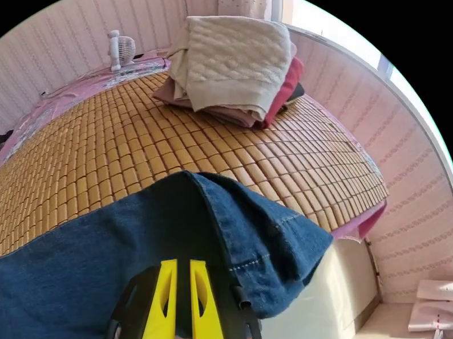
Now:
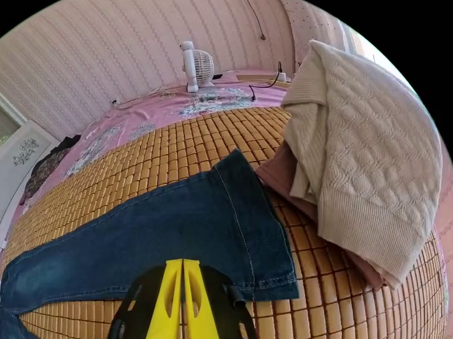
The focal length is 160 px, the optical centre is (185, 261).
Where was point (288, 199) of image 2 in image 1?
[174, 103]
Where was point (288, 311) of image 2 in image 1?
[183, 148]
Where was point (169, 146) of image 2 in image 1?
[95, 105]
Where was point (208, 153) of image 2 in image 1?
[124, 101]
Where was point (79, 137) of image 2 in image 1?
[12, 131]
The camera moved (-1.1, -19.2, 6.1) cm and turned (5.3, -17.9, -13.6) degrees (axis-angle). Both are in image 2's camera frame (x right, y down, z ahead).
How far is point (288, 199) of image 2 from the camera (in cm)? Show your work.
In image 1: (174, 103)
Lens distortion: too large to triangulate
Estimated depth ≈ 16.7 cm
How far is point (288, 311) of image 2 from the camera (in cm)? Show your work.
In image 1: (183, 148)
Lens distortion: too large to triangulate
Estimated depth ≈ 14.4 cm
